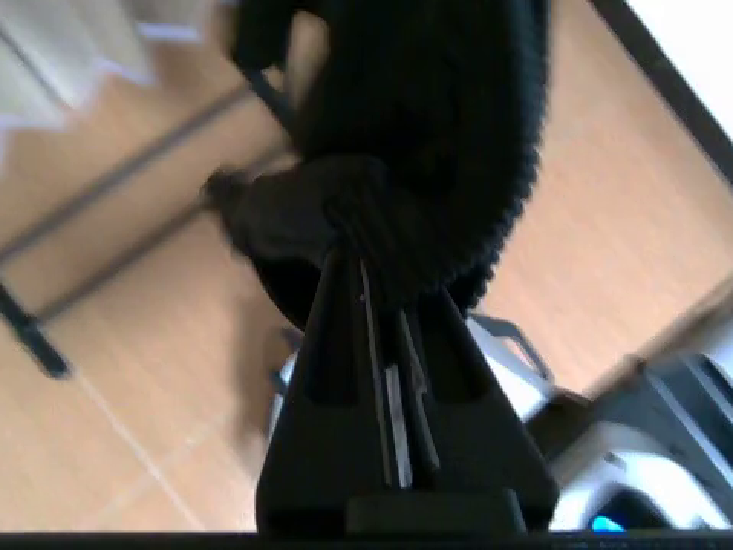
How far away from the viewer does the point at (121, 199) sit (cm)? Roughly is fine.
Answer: 110 centimetres
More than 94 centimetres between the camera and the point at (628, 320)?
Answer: yes
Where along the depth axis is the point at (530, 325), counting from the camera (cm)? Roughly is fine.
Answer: 126 centimetres
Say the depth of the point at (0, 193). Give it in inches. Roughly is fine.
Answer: 41 inches
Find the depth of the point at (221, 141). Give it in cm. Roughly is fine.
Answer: 116 centimetres
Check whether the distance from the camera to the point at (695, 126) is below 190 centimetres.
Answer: yes
